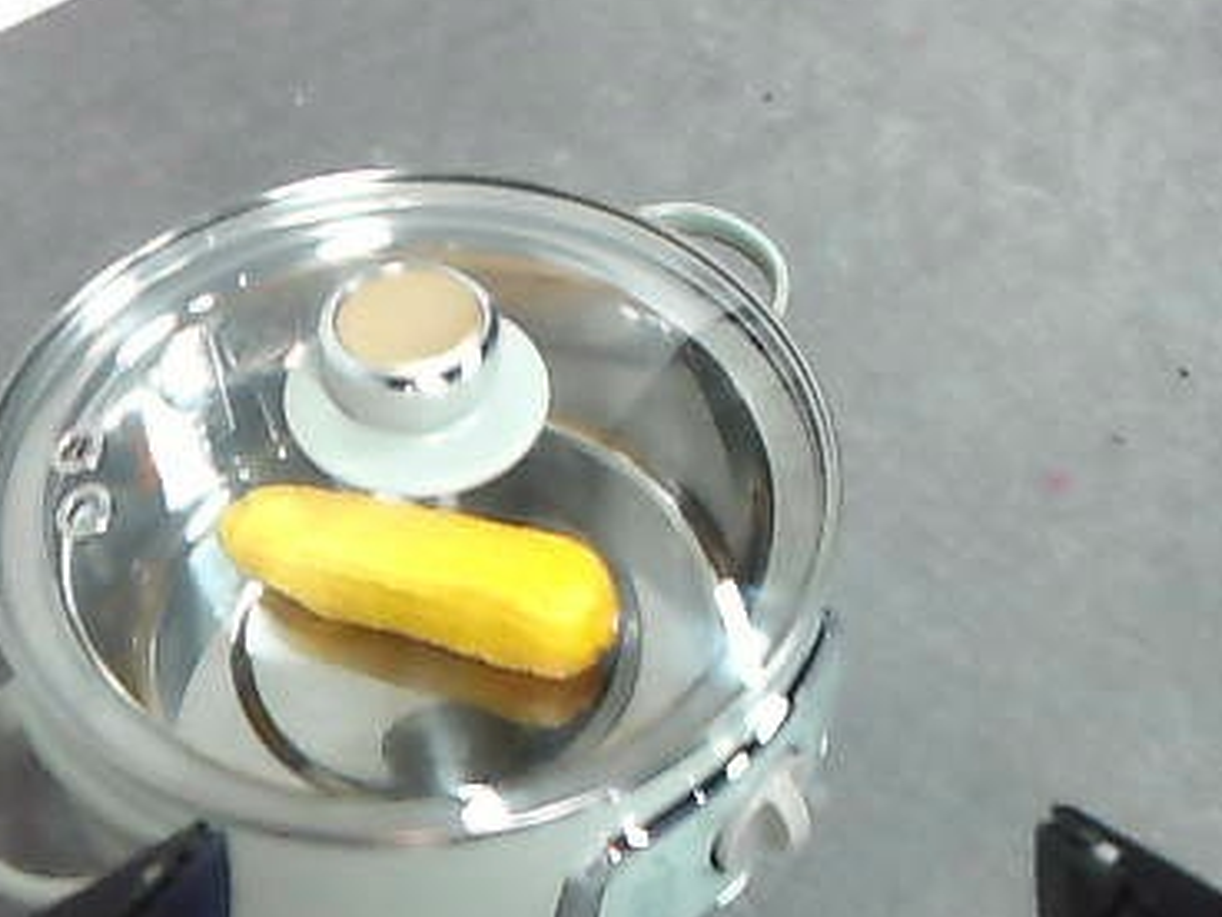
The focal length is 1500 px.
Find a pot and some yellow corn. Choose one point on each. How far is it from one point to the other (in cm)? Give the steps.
Pot: pixel (413, 895), depth ≈ 37.9 cm
Yellow corn: pixel (426, 583), depth ≈ 47.4 cm
Difference across the image ≈ 7.8 cm
Depth difference = 47.4 - 37.9 = 9.5 cm
Total distance = sqrt(difference across the image^2 + depth difference^2) = sqrt(7.8^2 + 9.5^2) = 12.3 cm
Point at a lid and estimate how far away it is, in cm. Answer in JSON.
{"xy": [416, 333], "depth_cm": 38.0}
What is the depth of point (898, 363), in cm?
63.8
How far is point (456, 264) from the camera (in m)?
0.494
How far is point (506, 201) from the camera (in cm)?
49.2
